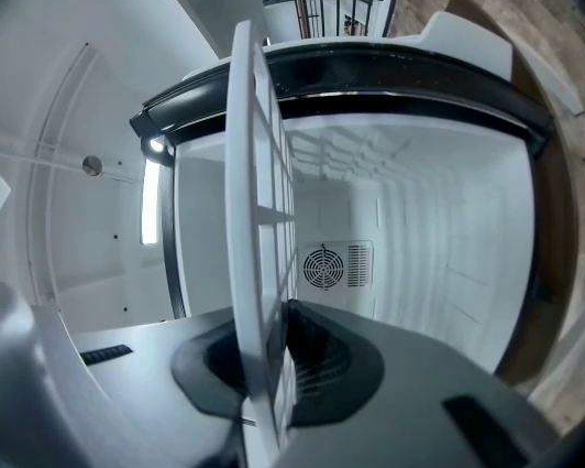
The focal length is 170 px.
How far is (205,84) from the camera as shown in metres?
0.088

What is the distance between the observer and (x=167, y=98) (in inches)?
3.58

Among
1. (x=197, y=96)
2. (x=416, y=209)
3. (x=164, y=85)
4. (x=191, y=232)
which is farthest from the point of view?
(x=164, y=85)

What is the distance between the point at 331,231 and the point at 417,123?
238 millimetres

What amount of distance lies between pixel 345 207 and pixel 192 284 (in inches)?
11.30

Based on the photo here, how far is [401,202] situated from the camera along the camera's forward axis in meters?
0.297

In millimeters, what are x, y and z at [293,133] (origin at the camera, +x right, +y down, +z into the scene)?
(1, -87, 129)

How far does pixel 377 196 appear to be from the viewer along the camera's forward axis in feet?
1.003

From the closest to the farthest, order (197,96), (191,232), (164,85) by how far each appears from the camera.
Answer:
(197,96) → (191,232) → (164,85)

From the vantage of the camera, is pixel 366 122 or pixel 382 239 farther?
pixel 382 239

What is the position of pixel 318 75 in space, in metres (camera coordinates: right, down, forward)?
(0.020, -0.109, 0.086)

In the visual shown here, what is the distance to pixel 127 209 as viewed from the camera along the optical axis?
5.126 ft

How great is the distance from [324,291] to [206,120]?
0.345 m

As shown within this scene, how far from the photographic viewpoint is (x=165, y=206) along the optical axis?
5.84 inches

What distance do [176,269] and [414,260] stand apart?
40.9 centimetres

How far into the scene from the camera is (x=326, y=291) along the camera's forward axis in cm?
33.8

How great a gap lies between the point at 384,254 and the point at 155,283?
10.736ft

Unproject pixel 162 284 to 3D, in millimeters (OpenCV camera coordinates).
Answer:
(-2283, 947, 2413)

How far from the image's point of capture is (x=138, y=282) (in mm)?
1925

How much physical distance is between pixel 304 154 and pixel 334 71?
0.302ft

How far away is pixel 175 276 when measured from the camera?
155 mm

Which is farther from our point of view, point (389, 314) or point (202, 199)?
point (389, 314)
